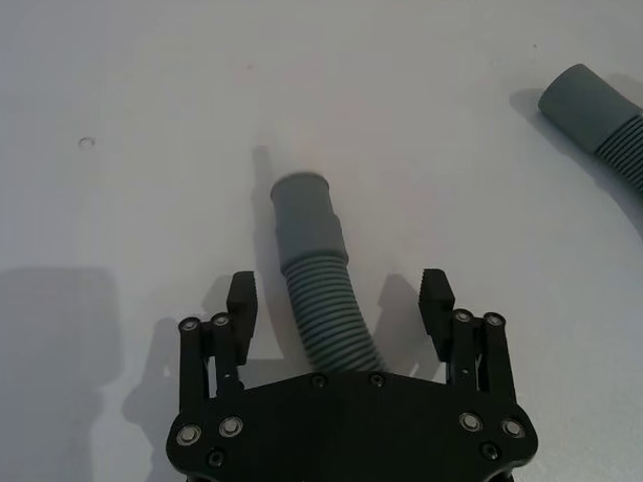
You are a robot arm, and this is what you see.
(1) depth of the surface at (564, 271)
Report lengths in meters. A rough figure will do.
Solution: around 0.17 meters
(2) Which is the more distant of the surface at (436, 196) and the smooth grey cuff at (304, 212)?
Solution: the surface at (436, 196)
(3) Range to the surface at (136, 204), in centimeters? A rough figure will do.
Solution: around 15 centimeters
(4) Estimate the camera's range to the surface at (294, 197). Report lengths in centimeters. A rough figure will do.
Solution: around 16 centimeters
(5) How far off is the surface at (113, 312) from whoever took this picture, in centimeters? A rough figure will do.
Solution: around 14 centimeters
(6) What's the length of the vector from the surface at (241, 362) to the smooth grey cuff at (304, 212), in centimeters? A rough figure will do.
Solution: around 6 centimeters
